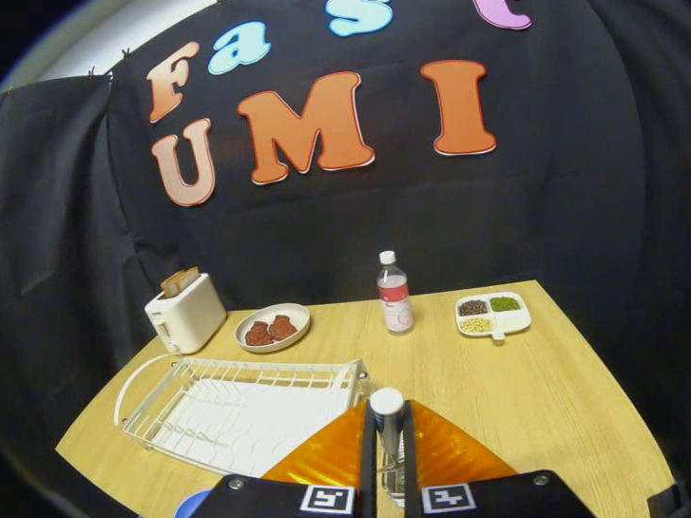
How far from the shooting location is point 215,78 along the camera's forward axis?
2.401 feet

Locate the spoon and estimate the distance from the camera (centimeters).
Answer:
[387,407], 10.9 centimeters

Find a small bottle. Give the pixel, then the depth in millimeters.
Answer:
(393, 295), 574 millimeters

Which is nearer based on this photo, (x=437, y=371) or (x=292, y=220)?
(x=437, y=371)

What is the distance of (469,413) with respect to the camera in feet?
1.17

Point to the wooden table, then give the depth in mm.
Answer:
(529, 397), 343 mm

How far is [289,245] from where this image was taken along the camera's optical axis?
0.88 m

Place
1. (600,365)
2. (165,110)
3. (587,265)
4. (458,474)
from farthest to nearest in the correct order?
(165,110) > (587,265) > (600,365) > (458,474)

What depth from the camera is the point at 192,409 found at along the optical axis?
47.0 centimetres

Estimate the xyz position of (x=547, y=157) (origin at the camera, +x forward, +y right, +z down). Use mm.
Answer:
(609, 483, -299)

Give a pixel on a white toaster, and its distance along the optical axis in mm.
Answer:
[184,314], 671 mm

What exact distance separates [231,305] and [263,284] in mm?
186

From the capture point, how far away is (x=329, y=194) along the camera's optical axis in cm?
78.9

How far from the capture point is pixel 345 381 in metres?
0.48

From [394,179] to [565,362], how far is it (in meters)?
0.59

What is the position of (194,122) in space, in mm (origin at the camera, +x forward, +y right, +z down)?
(802, -484, -489)

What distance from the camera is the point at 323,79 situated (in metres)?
0.68

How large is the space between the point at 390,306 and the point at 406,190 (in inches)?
13.36

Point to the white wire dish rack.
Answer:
(235, 407)

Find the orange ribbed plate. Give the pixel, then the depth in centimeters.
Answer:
(453, 454), 8.2 centimeters

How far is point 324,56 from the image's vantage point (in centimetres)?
65.0

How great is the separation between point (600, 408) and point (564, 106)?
76.5 centimetres
